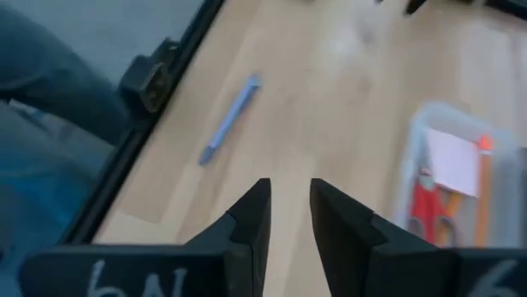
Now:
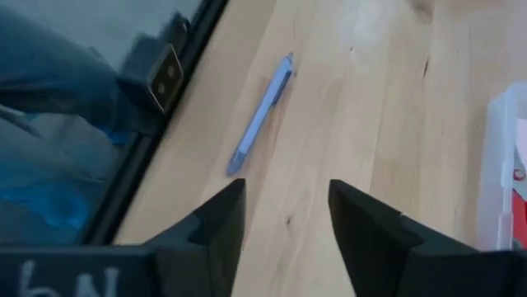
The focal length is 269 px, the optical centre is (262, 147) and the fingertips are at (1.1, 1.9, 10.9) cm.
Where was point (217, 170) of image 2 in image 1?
[192, 161]
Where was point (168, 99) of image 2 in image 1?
[157, 103]
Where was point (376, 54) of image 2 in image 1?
[328, 75]
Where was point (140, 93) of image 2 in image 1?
[135, 98]
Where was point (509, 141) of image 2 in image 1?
[417, 146]
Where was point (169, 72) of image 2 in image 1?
[158, 82]
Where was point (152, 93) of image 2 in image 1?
[145, 98]
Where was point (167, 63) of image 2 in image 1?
[157, 76]
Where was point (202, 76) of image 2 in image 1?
[184, 87]
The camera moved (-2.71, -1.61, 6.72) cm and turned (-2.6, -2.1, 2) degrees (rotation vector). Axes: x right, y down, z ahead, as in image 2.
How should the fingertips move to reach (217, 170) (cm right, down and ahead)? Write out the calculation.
Match in image 1: (192, 161)
Lens distortion: small
Without the rotation = (192, 161) rotated by (2.6, 2.1, -2) degrees = (203, 151)
Disparity in y = 151 - 170 = -19 px
Pixels from centre = 151 - 147 = 4 px
Depth = (focal length * move down - pixels from centre * move ahead) / disparity = (269 * (-1.61) - 4 * 6.72) / (-19) = (-433.09 - 26.88) / (-19) = -459.97 / (-19) = 24.2 cm
Right of the camera = (x - centre x) * depth / focal length = (217 - 262) * 24.2 / 269 = -4.0 cm
Down from the camera = (y - centre y) * depth / focal length = (170 - 147) * 24.2 / 269 = 2.1 cm
Offset = (right, down, depth) - fingertips = (-4.0, 2.1, 24.2) - (1.1, 1.9, 10.9) = (-5.1, 0.2, 13.3) cm
Between the fingers? no
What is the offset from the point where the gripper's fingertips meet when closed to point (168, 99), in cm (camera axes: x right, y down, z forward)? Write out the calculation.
Match in image 1: (157, 103)
Lens distortion: small
Without the rotation = (157, 103) rotated by (2.6, 2.1, -2) degrees = (166, 95)
Disparity in y = 95 - 99 = -4 px, too small to triangulate
Depth by eye ≈ 22.7 cm
Right of the camera = (x - centre x) * depth / focal length = (168 - 262) * 22.7 / 269 = -7.9 cm
Down from the camera = (y - centre y) * depth / focal length = (99 - 147) * 22.7 / 269 = -4.1 cm
Offset = (right, down, depth) - fingertips = (-7.9, -4.1, 22.7) - (1.1, 1.9, 10.9) = (-9.0, -6.0, 11.8) cm
Between the fingers? no
